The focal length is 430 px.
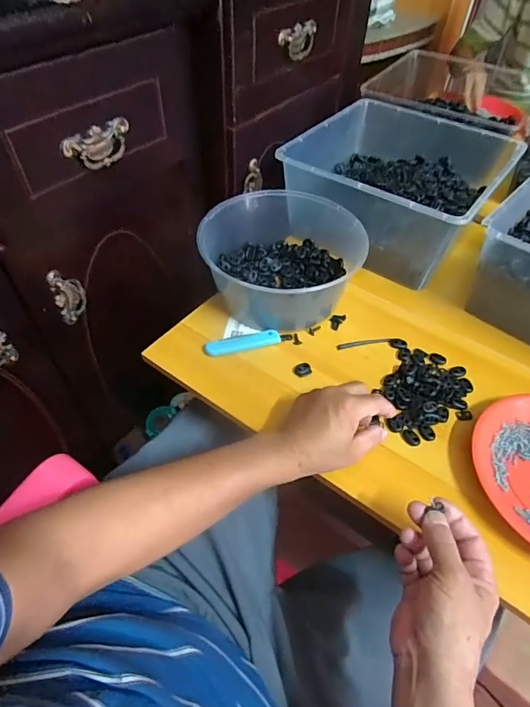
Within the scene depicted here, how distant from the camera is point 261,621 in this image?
17.56 inches

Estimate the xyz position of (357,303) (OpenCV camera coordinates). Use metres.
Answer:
(0.135, -0.073, 0.634)

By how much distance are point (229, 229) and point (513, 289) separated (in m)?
0.398

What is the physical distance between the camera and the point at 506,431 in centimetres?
50.1

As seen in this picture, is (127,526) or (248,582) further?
(248,582)

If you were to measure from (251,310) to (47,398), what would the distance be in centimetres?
35.9

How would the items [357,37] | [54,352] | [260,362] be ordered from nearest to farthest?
[260,362], [54,352], [357,37]

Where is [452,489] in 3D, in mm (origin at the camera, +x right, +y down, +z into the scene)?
(200, 145, 463)

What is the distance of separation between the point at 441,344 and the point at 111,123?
1.657 ft

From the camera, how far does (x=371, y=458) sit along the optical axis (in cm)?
48.5

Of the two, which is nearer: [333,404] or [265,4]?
[333,404]

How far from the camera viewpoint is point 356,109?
79.1 cm

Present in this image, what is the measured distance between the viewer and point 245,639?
0.424m

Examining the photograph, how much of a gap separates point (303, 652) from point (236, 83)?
2.290 ft

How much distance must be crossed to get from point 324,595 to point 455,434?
0.780 feet

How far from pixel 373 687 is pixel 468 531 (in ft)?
0.579

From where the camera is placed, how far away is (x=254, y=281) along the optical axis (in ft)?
2.162

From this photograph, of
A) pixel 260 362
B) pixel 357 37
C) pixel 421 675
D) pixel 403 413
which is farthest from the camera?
pixel 357 37

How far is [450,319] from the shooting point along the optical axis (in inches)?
24.29

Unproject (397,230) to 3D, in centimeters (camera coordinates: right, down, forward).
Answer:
(20.0, -18.6, 65.4)

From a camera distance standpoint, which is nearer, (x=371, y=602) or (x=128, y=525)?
(x=128, y=525)

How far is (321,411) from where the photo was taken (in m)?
0.446

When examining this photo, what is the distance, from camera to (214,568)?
46.4 centimetres
